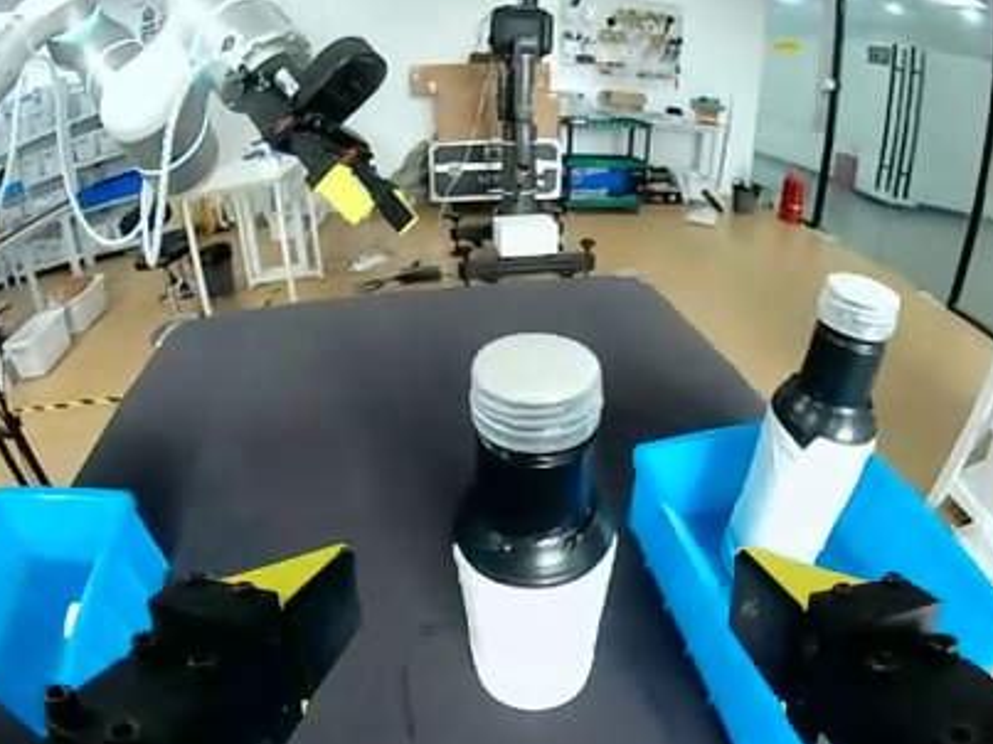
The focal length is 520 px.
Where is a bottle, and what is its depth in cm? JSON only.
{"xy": [533, 535], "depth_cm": 16.9}
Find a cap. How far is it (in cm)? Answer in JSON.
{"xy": [533, 378], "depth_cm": 15.0}
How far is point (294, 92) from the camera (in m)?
0.323
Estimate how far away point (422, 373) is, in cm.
51.1
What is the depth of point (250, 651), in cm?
6.1
